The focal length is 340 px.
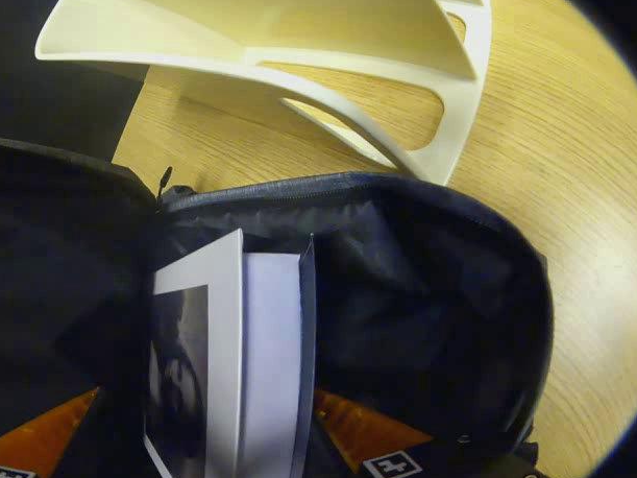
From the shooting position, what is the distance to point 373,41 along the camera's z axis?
0.19 meters

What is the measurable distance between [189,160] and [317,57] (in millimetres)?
177

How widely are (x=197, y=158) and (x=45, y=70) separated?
0.25 meters

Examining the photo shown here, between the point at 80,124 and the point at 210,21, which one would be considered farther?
the point at 80,124

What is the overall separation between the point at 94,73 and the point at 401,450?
1.698 feet

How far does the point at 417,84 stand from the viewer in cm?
20.0

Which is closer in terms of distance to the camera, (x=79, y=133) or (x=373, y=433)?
(x=373, y=433)

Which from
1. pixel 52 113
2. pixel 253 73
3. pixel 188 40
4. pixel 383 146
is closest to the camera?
pixel 253 73

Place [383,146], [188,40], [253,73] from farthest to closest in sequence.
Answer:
[188,40] → [383,146] → [253,73]

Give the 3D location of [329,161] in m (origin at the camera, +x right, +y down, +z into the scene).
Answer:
(0.011, -0.060, 0.228)

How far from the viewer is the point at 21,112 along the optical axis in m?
0.26

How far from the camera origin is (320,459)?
8.5 cm

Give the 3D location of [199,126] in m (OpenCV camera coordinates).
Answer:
(-0.113, -0.133, 0.312)

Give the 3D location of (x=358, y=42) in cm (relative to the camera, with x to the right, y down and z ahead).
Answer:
(4.5, -15.2, 20.0)

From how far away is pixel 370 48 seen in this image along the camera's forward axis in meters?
0.20

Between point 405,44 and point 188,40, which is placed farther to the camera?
point 188,40

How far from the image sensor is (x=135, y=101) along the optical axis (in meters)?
0.40

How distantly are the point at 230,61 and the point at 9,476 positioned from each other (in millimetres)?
355

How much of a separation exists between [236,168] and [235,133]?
3.8cm

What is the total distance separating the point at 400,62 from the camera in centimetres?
20.1

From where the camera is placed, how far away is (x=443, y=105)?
192mm

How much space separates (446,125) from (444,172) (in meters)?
0.03

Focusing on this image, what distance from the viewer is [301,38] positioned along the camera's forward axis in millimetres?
227
